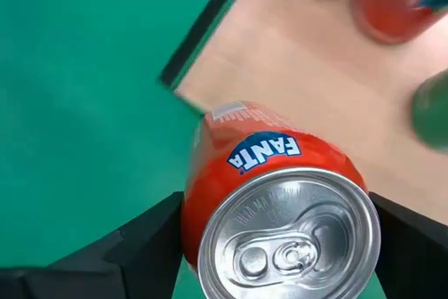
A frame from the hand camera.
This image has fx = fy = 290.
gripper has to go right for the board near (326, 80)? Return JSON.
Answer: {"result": true}
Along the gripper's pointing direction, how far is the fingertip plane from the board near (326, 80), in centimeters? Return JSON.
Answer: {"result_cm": 14.9}
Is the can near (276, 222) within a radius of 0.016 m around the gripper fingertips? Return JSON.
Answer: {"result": false}
